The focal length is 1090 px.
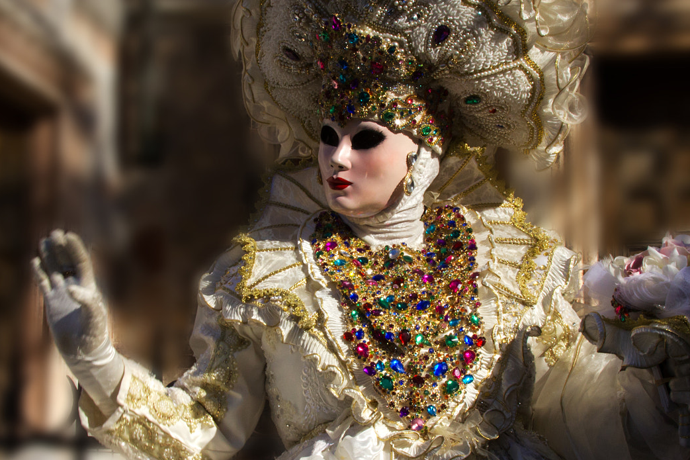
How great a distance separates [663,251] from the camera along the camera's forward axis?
6.14ft

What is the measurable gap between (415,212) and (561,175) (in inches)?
135

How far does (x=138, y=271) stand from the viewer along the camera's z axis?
254 inches

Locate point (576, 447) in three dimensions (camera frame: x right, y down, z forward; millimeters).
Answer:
(415, 391, 1963)

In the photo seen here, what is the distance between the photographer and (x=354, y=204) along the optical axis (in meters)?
2.02

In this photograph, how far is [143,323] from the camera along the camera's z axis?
634 centimetres

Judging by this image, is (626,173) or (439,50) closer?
(439,50)

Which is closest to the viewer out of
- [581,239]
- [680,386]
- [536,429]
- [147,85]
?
[680,386]

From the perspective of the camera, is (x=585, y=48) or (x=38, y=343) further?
(x=38, y=343)

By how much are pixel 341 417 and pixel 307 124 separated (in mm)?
611

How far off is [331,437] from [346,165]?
1.62 feet

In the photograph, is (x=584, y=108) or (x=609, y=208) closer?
(x=584, y=108)

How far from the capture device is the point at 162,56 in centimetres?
666

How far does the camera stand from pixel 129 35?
22.1 ft

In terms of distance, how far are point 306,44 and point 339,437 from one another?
0.74m

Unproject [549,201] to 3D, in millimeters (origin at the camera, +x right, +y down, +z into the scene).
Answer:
(987, -136, 5333)

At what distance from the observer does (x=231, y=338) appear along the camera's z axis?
82.7 inches

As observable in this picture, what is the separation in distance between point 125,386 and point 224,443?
0.24 metres

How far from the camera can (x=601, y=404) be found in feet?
6.44

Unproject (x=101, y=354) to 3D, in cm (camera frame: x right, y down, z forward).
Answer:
(-43, 22, 192)

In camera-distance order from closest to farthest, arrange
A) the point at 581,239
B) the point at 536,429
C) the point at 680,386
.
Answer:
1. the point at 680,386
2. the point at 536,429
3. the point at 581,239

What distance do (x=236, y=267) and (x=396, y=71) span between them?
1.57 feet

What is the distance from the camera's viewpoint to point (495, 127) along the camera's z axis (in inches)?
85.4
